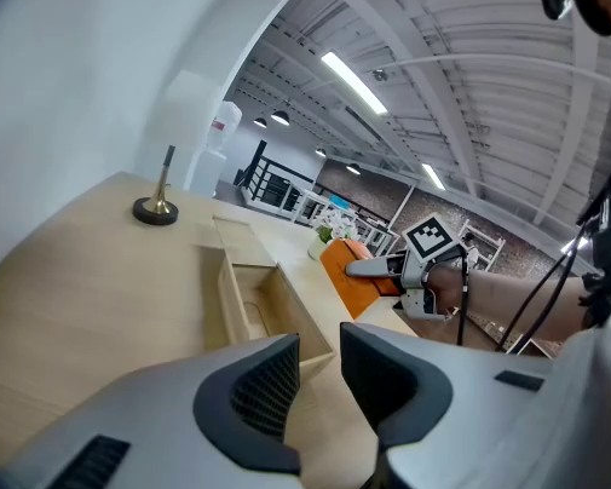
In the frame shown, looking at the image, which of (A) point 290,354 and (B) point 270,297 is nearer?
(A) point 290,354

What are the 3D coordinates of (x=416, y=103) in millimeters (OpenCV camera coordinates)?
(1716, -2223, 2115)

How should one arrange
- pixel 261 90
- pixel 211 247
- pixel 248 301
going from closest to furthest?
pixel 248 301
pixel 211 247
pixel 261 90

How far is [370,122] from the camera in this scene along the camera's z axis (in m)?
3.160

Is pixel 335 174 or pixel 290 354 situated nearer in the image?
pixel 290 354

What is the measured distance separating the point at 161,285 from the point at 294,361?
1.040ft

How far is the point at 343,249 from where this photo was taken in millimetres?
354

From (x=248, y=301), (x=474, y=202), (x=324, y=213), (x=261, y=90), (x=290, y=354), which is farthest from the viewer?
(x=261, y=90)

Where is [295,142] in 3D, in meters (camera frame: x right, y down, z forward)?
(-0.326, -3.119, 5.116)

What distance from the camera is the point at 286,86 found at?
360.7cm

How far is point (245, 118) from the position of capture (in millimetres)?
4579

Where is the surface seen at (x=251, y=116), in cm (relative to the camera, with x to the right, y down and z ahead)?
(-165.3, -374.1, 462.3)

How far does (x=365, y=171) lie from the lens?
5.002m

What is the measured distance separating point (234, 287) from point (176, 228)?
1.067 ft

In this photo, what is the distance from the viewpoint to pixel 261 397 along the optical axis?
7.0 centimetres

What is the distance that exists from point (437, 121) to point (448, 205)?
2.358 meters

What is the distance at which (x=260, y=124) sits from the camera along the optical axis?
15.393 ft

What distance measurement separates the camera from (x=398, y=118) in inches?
109.83

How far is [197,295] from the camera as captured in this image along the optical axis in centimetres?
31.3

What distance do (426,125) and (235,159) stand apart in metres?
4.835

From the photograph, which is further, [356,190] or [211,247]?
[356,190]

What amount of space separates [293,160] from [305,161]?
395 mm

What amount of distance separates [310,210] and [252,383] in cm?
409.3
